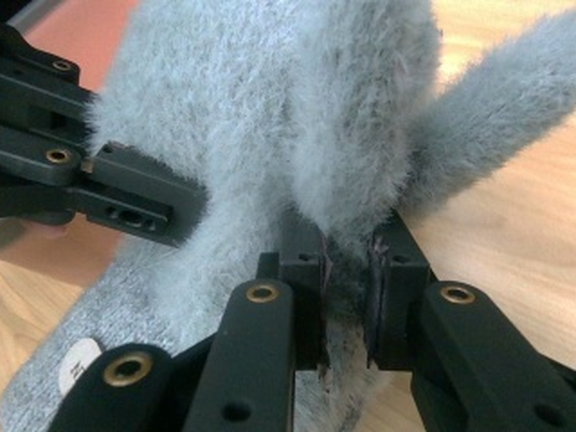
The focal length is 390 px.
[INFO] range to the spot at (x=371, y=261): 3.3 inches.
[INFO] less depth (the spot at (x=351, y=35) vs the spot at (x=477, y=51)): The spot at (x=351, y=35).
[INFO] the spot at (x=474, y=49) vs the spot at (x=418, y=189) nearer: The spot at (x=418, y=189).
